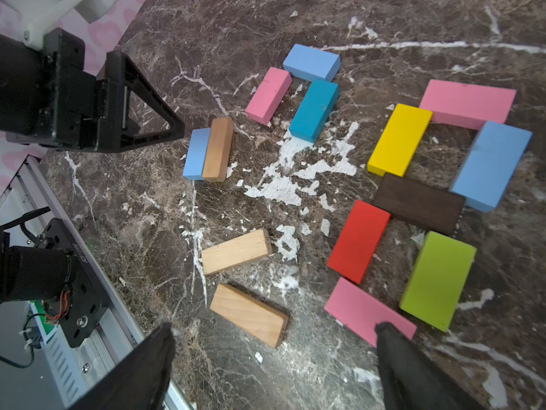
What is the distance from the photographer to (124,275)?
11.87 inches

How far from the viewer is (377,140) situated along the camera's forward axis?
0.22 m

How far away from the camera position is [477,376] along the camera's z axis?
15.7cm

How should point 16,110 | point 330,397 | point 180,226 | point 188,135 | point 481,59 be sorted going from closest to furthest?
point 16,110
point 330,397
point 481,59
point 180,226
point 188,135

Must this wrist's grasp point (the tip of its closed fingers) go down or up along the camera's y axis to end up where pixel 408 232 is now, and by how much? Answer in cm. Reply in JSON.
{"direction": "up", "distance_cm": 3.0}

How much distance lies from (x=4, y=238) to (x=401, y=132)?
440 mm

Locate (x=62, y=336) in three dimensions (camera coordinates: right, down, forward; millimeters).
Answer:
(-285, 165, 309)

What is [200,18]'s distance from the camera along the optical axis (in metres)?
0.38

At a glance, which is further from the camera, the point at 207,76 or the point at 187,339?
the point at 207,76

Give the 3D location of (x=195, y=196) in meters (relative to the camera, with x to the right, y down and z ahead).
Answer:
(-0.098, -0.010, 0.290)

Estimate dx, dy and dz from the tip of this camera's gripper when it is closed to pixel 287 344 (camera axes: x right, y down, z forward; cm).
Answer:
(1.2, 6.7, 11.2)

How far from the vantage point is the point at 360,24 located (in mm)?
265

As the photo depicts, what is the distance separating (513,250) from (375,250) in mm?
92

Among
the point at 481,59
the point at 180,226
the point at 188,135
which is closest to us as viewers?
the point at 481,59

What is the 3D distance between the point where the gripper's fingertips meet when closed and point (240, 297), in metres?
0.13

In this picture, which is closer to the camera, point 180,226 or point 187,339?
point 187,339

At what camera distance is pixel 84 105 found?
16.0cm

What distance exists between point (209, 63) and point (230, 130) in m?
0.13

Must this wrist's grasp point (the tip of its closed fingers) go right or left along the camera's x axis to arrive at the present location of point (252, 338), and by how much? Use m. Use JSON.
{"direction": "left", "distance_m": 0.020}

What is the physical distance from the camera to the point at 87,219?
0.36m

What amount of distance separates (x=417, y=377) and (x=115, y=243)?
367 millimetres

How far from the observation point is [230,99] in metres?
0.31

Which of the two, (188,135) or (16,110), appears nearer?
(16,110)

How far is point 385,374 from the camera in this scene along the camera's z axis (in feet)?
0.29

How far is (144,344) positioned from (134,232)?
0.28 metres

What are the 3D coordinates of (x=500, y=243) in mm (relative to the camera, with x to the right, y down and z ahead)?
(169, 27, 170)

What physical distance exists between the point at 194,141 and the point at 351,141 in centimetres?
19.1
